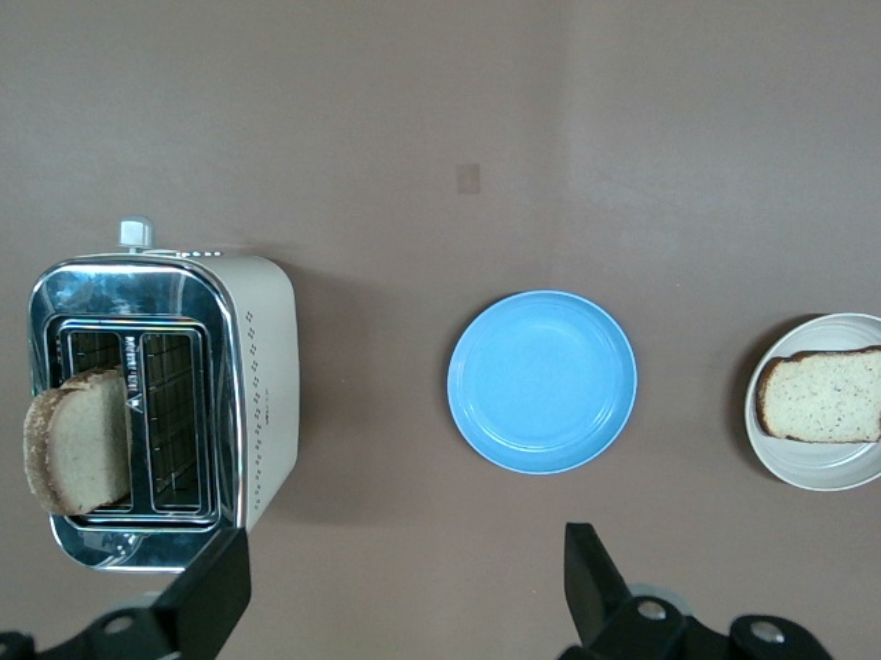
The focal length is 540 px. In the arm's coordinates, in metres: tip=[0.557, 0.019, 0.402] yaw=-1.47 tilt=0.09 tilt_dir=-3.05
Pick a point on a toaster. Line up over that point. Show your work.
Toaster: at (197, 326)
Where the gripper would land: (435, 326)
Error right in the picture ≈ -0.167 m
Error up in the picture ≈ 0.033 m
Picture right, in the arm's axes = (cos(yaw), sin(yaw)) = (cos(-1.47), sin(-1.47)) = (0.101, -0.995)
Picture up, in the arm's axes = (-sin(yaw), cos(yaw)) = (0.995, 0.101)
Move = error right * picture right + error up * picture up = -0.167 * (0.101, -0.995) + 0.033 * (0.995, 0.101) = (0.016, 0.169) m
Goal = tip + move = (0.557, 0.019) + (0.016, 0.169) = (0.573, 0.188) m
Distance to move = sqrt(0.016^2 + 0.169^2) = 0.170 m
Lined up before the move (within 0.02 m)? 0.170 >= 0.02, so no
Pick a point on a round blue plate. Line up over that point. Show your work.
Round blue plate: at (543, 365)
Where the gripper would land: (435, 326)
Error right in the picture ≈ 0.114 m
Error up in the picture ≈ -0.043 m
Picture right, in the arm's axes = (cos(yaw), sin(yaw)) = (cos(-1.47), sin(-1.47)) = (0.101, -0.995)
Picture up, in the arm's axes = (-sin(yaw), cos(yaw)) = (0.995, 0.101)
Move = error right * picture right + error up * picture up = 0.114 * (0.101, -0.995) + (-0.043) * (0.995, 0.101) = (-0.031, -0.118) m
Goal = tip + move = (0.557, 0.019) + (-0.031, -0.118) = (0.526, -0.099) m
Distance to move = sqrt((-0.031)^2 + (-0.118)^2) = 0.122 m
Lined up before the move (within 0.02 m)? 0.122 >= 0.02, so no
